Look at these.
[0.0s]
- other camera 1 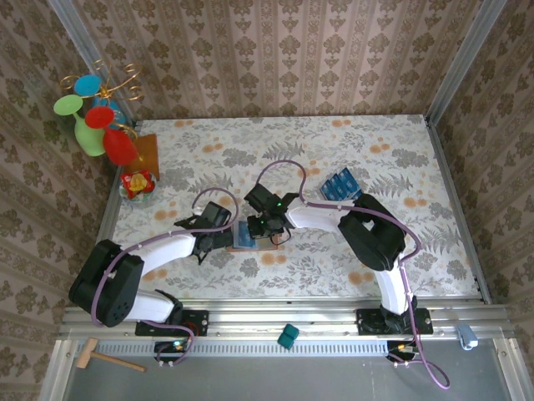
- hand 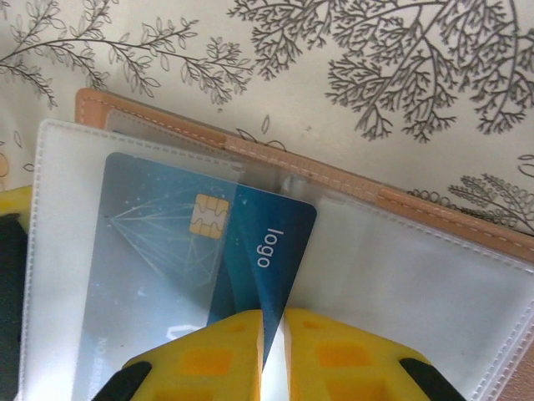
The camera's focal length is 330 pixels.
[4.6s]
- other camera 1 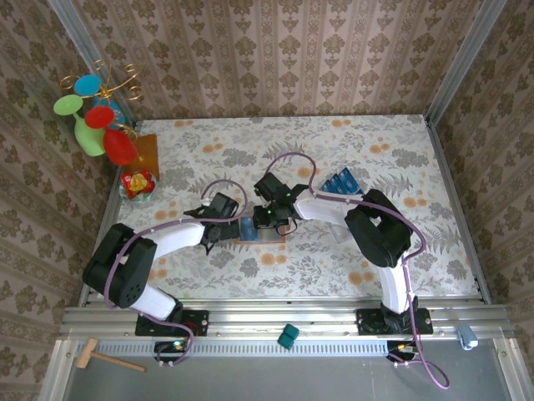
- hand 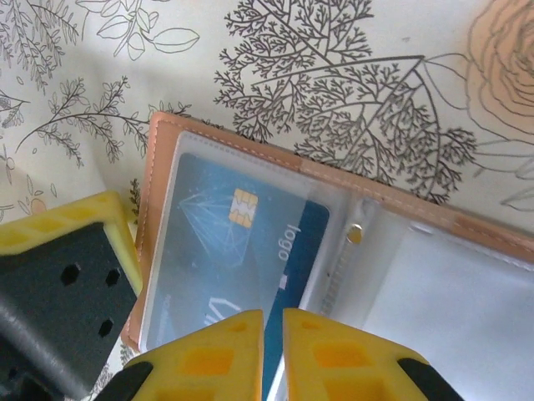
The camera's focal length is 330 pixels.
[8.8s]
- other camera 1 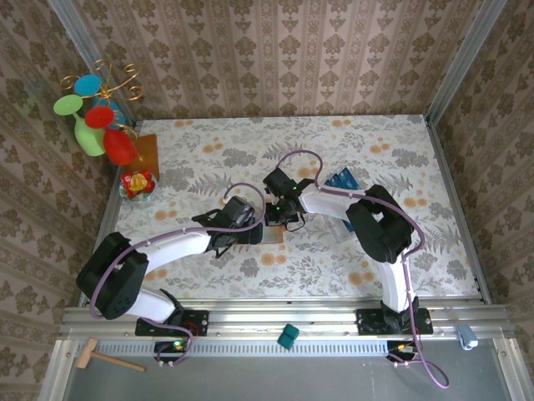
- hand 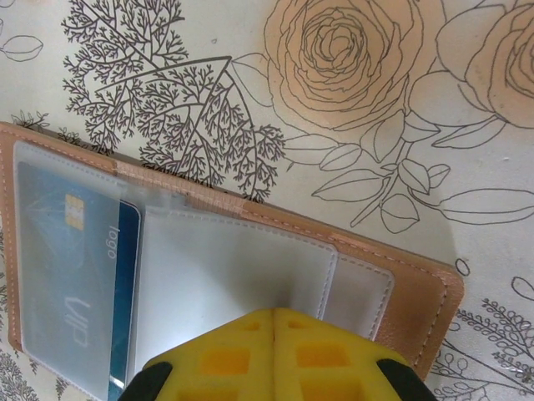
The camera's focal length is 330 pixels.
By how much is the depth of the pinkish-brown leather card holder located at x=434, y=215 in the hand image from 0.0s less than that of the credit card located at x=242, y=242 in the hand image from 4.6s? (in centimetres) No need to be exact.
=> 4 centimetres
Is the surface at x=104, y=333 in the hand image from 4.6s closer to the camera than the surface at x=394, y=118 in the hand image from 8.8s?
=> no
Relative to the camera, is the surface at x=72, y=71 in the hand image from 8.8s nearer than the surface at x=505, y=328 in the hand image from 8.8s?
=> no
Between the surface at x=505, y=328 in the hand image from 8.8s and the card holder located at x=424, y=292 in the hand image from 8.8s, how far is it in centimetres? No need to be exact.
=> 2 centimetres
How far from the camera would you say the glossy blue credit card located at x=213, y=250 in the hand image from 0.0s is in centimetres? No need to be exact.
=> 9 centimetres
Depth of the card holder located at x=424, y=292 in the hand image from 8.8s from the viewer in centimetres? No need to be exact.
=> 8 centimetres
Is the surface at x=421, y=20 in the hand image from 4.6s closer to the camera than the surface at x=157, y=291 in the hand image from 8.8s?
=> yes
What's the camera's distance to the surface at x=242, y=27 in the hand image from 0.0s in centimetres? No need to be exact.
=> 9 centimetres
